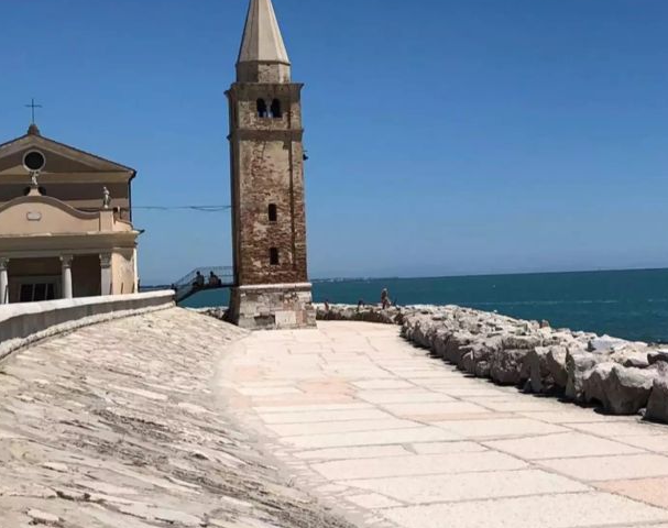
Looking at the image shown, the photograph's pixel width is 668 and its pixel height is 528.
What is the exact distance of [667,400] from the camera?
10.6 m

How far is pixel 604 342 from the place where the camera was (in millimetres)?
16593

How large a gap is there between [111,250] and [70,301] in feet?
67.9

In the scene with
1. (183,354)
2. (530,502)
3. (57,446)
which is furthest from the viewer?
(183,354)

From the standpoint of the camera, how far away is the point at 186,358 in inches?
742

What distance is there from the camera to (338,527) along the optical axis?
6107mm

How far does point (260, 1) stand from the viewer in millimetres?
40051

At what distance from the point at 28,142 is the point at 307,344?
20.3m

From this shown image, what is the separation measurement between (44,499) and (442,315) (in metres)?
30.8

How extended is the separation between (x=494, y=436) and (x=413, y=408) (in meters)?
2.49

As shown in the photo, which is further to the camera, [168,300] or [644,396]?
[168,300]

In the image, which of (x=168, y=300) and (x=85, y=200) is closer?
(x=168, y=300)

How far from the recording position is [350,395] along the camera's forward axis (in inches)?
550

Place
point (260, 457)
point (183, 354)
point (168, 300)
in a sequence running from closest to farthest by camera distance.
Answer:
1. point (260, 457)
2. point (183, 354)
3. point (168, 300)

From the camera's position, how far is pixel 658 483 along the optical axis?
743 cm

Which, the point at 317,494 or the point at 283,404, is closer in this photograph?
the point at 317,494

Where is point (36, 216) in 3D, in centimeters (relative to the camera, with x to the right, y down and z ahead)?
(-1073, -173, 3528)

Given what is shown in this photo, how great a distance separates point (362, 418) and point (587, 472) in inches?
156

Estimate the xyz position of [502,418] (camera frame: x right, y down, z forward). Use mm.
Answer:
(1960, 1798, 11353)

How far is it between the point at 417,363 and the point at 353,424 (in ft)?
29.5

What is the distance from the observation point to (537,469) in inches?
321

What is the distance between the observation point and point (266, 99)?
38.2 metres

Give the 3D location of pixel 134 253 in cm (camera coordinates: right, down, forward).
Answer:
(-771, -41, 3777)
